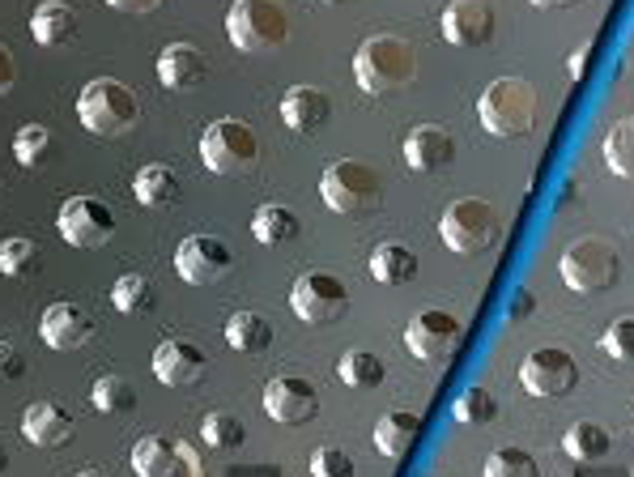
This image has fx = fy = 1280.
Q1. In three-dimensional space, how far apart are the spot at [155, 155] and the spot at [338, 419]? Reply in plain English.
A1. In the real scene, the spot at [155, 155] and the spot at [338, 419] are separated by 54 millimeters, point to point.

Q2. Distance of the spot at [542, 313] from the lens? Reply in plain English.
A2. The spot at [542, 313] lies at roughly 205 millimeters from the camera.

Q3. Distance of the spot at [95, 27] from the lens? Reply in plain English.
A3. The range from the camera to the spot at [95, 27] is 203 millimeters.

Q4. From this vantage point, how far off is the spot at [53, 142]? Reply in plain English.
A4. Measured from the camera, the spot at [53, 142] is 214 millimeters away.

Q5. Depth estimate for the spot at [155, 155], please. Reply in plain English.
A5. The camera is separated from the spot at [155, 155] by 208 millimeters.

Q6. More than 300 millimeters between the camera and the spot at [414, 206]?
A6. nope

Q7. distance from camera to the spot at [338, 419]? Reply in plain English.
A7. The depth of the spot at [338, 419] is 219 millimeters.

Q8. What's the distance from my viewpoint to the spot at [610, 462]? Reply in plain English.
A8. The estimated depth of the spot at [610, 462] from the camera is 212 millimeters.

